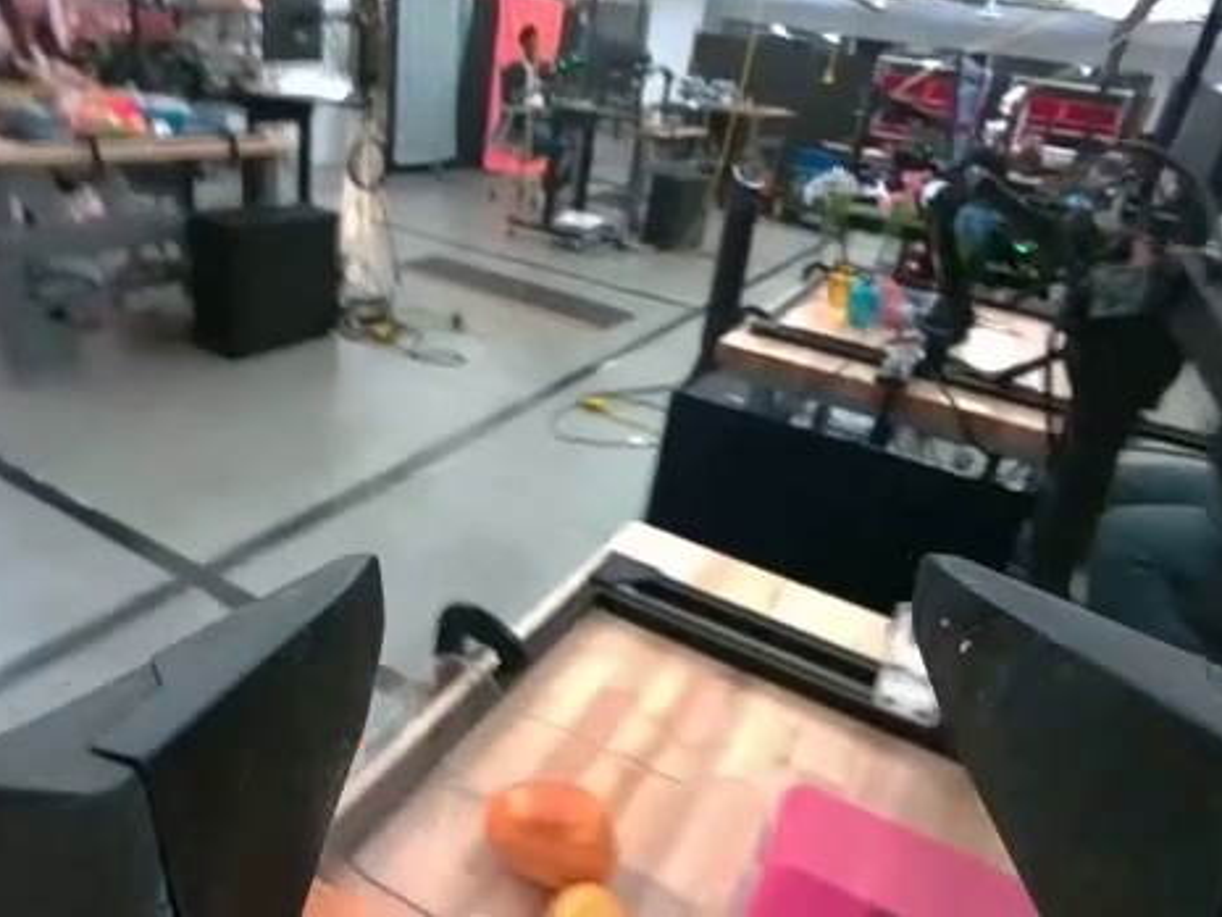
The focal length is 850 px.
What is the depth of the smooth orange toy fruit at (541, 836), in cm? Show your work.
True span ~ 8.2 cm
Endpoints: (490, 845), (611, 824)
Apparent span = sqrt((611 - 490)**2 + (845 - 824)**2) = 123 px
Distance = focal length * true span / apparent span = 850 * 8.2 / 123 = 56.7 cm
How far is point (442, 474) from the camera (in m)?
2.907
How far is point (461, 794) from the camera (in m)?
0.633
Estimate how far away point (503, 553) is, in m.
2.512
